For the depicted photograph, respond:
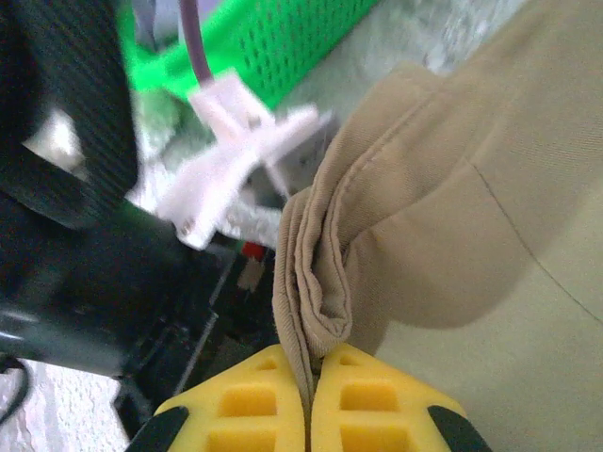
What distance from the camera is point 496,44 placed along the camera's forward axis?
0.194 meters

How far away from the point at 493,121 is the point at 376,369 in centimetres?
15.3

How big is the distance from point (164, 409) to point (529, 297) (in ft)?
0.537

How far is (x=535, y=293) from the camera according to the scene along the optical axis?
16.6 cm

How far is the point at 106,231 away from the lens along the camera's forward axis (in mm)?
104

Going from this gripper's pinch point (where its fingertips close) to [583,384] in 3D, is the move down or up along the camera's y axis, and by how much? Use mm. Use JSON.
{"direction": "down", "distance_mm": 29}

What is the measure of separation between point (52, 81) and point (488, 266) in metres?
0.176

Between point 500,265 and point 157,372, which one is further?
point 500,265

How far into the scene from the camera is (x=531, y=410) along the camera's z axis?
150mm

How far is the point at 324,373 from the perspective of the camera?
0.247 ft

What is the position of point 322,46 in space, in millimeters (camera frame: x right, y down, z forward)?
(14, -127, 258)

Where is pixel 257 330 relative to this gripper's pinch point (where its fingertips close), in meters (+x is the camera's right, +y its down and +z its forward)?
(-0.016, -0.002, 0.025)

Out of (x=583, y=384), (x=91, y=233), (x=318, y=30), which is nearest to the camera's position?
(x=91, y=233)

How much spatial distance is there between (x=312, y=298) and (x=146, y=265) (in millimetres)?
55

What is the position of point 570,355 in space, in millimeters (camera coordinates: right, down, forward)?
(112, 54, 152)

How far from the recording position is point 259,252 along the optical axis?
122 millimetres

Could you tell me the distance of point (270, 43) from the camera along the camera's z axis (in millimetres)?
220

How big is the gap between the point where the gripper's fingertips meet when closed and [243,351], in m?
0.029

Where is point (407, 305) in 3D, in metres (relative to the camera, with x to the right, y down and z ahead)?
(0.049, 0.037, 0.172)

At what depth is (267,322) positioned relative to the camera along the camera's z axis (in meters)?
0.121

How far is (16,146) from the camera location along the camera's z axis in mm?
77

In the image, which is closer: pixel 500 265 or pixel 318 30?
pixel 500 265

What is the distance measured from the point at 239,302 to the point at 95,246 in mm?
44

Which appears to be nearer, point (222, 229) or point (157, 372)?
point (157, 372)

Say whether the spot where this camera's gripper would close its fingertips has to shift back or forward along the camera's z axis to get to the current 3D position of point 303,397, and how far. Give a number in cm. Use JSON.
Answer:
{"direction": "back", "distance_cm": 2.5}

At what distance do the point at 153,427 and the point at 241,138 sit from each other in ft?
0.331

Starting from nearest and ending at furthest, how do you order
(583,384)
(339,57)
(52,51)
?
(52,51) → (583,384) → (339,57)
